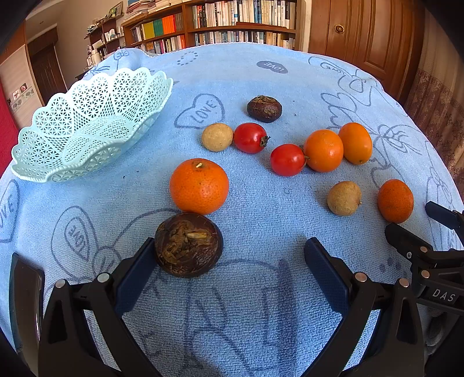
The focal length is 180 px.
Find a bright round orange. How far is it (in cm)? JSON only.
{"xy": [199, 184], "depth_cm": 10.4}
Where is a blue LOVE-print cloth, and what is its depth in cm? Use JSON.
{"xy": [258, 316], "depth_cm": 8.2}
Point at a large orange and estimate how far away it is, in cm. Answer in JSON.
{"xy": [355, 136], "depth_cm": 13.4}
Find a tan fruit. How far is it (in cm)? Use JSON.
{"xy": [344, 198], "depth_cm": 10.7}
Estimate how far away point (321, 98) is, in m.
0.225
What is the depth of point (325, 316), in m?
0.077
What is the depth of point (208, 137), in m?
0.148
